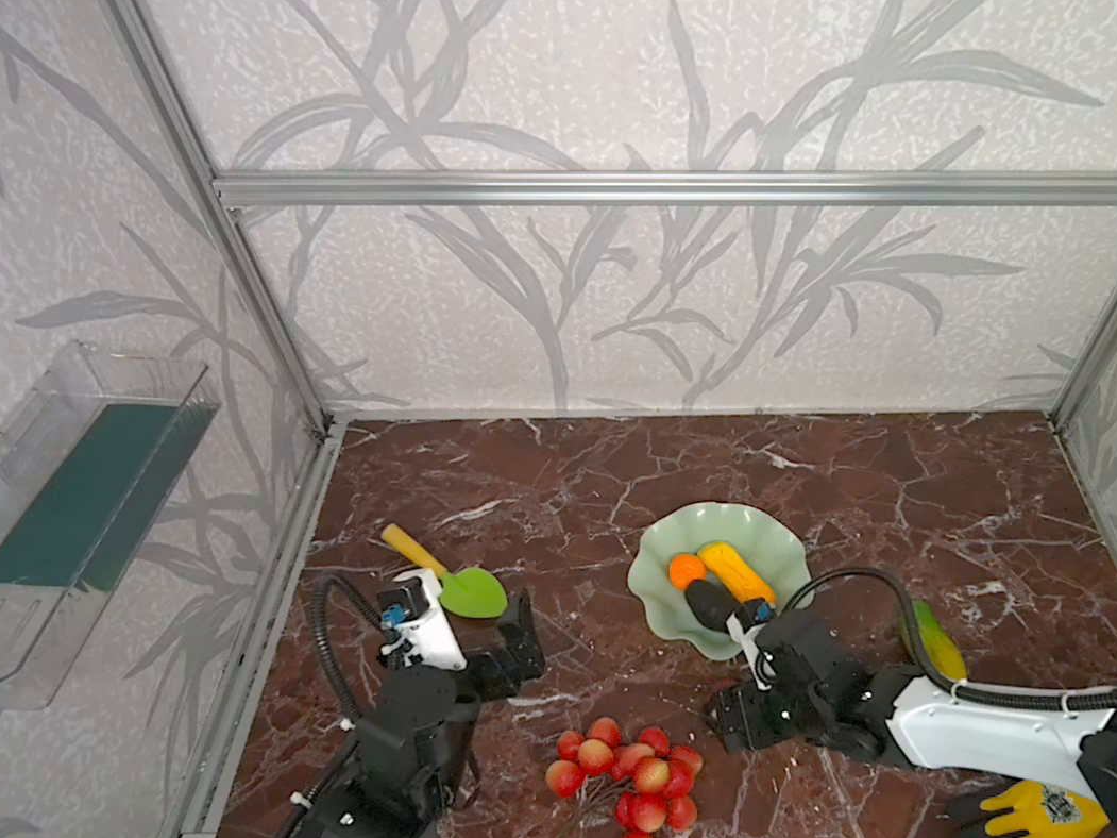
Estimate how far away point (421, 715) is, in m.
0.562
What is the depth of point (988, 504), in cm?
114.6
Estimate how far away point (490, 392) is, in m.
1.249
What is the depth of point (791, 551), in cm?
101.9
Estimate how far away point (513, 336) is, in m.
1.166
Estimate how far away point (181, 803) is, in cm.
90.9
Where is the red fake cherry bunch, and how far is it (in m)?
(646, 786), 0.783 m
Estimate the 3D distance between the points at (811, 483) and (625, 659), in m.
0.397
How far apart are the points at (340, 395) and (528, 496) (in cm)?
36.8
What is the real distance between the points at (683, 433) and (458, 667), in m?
0.632
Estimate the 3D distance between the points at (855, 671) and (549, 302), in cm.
67.7
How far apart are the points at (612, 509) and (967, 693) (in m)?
0.623
